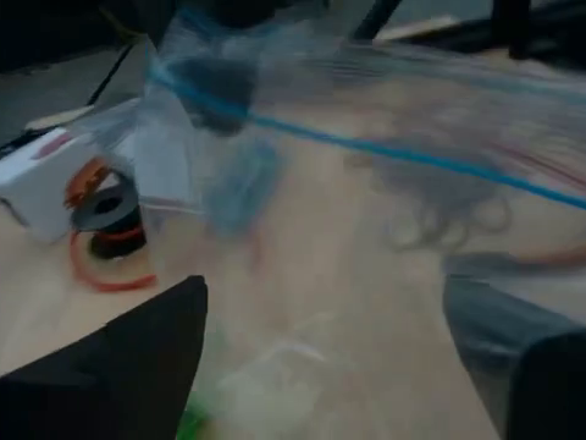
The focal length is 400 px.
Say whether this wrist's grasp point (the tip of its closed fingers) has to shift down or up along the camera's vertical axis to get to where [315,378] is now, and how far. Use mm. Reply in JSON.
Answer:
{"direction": "down", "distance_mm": 69}

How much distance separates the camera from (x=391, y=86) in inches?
19.33

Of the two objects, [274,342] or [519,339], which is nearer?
[519,339]

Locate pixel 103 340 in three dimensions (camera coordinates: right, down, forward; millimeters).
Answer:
(-33, 21, 69)

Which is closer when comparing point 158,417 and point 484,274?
point 158,417

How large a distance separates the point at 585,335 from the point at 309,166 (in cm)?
33.0

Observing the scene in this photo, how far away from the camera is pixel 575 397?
0.07 m

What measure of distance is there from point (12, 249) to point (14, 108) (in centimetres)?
349.5

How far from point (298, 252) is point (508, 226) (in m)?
0.15

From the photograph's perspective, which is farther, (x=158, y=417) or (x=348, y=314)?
(x=348, y=314)

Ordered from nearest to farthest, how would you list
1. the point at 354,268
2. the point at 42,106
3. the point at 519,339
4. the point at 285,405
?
the point at 519,339, the point at 285,405, the point at 354,268, the point at 42,106

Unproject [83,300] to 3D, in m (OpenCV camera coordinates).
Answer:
(-0.165, 0.063, 0.311)

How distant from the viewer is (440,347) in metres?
0.22

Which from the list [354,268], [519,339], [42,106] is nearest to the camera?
[519,339]

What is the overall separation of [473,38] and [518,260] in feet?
1.25

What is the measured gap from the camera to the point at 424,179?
13.27 inches

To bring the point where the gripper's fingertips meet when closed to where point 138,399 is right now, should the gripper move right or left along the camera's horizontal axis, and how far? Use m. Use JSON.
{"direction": "left", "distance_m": 0.039}

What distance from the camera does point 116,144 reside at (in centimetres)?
33.9

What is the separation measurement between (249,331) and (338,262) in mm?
80

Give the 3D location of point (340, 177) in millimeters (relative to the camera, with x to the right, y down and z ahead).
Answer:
(43, -39, 365)

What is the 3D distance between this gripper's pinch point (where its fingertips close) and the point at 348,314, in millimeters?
147

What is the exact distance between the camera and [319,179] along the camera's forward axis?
1.220 feet

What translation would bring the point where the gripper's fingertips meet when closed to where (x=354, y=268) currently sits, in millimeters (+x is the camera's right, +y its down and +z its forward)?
(32, 14, 168)

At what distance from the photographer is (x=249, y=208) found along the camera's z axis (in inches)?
14.12

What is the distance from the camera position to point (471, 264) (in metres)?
0.26

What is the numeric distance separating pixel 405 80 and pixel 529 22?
175mm

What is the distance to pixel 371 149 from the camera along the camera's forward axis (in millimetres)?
389
